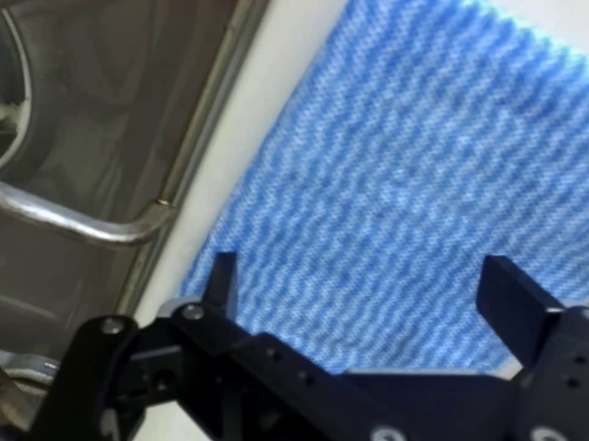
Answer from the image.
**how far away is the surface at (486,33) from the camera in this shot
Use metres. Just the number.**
0.131

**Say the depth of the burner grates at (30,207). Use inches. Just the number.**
4.9

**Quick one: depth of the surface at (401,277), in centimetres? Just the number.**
17.4

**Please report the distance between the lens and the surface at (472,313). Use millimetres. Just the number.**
184

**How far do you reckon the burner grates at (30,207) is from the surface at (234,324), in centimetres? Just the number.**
6.9

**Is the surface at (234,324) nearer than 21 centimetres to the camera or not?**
yes

